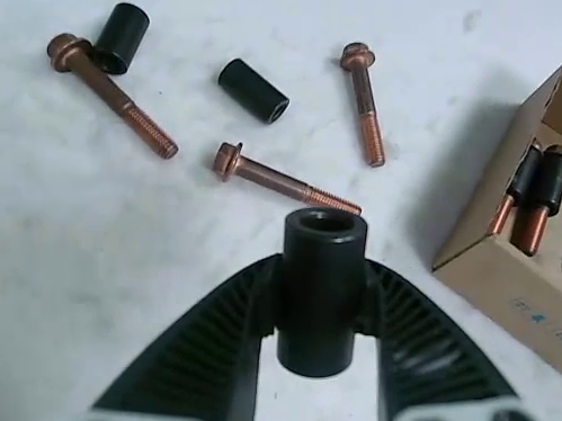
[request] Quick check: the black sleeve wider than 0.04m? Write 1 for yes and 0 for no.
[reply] 0
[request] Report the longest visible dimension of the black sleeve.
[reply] Around 0.042m.
